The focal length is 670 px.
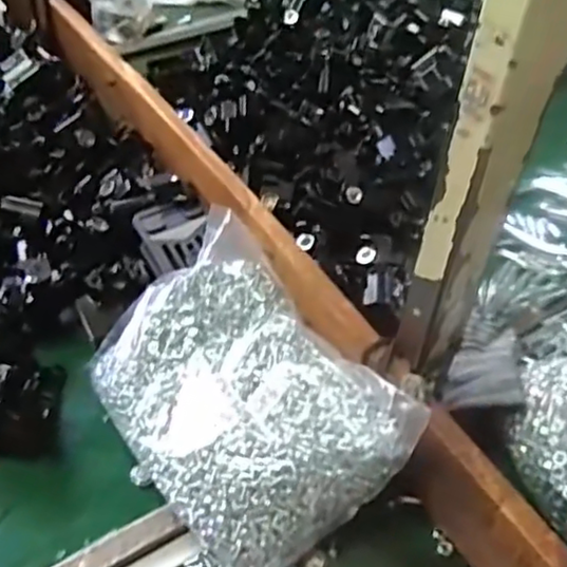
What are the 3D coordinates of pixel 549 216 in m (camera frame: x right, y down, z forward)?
(0.279, -0.070, 0.713)

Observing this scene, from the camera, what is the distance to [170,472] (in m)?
0.461

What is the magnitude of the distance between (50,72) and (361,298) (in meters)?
0.470

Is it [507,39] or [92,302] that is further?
[92,302]

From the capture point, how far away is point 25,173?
0.660m

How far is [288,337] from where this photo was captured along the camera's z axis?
0.531m

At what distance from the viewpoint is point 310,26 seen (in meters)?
0.900

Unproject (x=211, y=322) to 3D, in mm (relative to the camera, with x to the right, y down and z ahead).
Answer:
(-58, 31, 535)

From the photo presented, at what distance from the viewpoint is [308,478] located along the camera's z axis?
1.447 ft

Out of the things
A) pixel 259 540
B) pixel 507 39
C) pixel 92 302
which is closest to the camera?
pixel 507 39

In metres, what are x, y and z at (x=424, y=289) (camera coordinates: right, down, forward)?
(0.085, 0.004, 0.409)

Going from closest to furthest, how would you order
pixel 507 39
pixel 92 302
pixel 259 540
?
1. pixel 507 39
2. pixel 259 540
3. pixel 92 302

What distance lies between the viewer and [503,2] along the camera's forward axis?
280mm

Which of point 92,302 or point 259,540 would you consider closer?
point 259,540

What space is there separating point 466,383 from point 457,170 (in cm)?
23.2

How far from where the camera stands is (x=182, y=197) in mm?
625

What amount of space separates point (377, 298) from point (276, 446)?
16.4 cm

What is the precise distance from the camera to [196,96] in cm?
77.9

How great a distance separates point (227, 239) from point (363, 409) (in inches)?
7.44

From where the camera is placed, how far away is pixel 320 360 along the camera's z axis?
1.658ft

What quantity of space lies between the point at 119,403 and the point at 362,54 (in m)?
0.516

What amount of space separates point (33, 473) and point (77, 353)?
0.112m
